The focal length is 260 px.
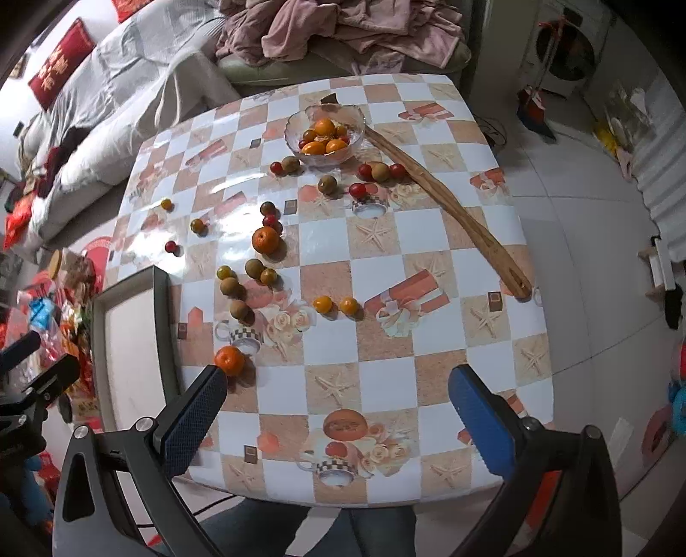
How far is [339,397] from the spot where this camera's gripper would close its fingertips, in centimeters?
18.7

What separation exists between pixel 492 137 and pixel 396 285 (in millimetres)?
1205

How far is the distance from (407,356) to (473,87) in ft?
5.370

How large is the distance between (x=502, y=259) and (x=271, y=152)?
0.397 metres

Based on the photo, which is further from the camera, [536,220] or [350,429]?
[536,220]

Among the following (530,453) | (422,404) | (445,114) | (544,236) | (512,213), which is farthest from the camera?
(544,236)

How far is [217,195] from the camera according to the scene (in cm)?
39.3

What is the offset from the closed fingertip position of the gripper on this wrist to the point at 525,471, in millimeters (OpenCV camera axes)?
(50, 12, -85)

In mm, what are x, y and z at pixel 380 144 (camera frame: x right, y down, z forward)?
(67, -230, 360)

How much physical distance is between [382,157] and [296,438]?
0.413 m

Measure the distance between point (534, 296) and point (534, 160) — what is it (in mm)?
1160

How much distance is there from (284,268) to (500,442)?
0.317 m

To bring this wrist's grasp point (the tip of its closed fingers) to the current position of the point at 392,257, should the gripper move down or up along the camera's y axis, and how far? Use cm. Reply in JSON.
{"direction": "up", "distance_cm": 8.1}

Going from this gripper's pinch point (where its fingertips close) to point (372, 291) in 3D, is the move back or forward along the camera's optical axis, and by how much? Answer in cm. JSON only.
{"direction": "forward", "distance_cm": 18.9}

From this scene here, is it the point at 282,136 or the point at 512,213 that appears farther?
the point at 282,136

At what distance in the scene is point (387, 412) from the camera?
282mm

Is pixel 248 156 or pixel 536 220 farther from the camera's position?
pixel 536 220

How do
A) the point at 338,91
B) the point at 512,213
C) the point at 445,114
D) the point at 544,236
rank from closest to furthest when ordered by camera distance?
the point at 512,213 < the point at 445,114 < the point at 338,91 < the point at 544,236

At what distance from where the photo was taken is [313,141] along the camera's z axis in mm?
371

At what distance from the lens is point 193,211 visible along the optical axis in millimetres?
394

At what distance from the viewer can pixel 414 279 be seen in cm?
31.4

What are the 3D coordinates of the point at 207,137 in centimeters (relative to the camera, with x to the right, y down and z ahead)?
(-27.4, -33.0, 44.1)

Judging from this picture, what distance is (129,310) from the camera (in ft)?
1.202

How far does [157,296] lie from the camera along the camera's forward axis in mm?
335

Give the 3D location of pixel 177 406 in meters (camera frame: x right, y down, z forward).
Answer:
(-0.057, 0.041, 0.075)

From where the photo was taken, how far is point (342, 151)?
0.323 metres

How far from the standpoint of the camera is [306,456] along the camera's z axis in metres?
0.278
